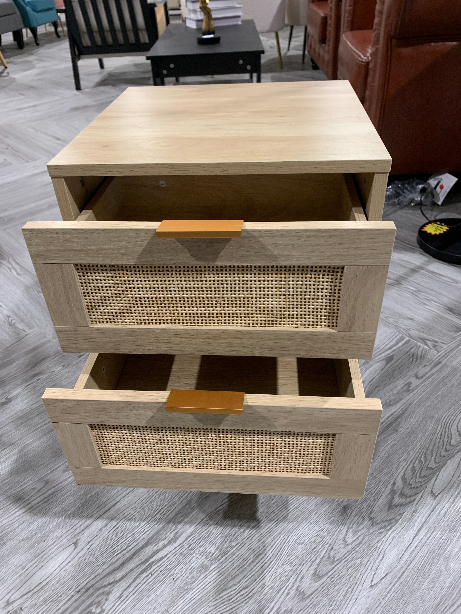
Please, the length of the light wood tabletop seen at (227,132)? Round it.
39 centimeters
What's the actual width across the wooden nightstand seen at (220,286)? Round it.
39 centimeters
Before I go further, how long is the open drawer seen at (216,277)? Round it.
39 centimeters
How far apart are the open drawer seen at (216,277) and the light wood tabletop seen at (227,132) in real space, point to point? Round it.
19 centimeters
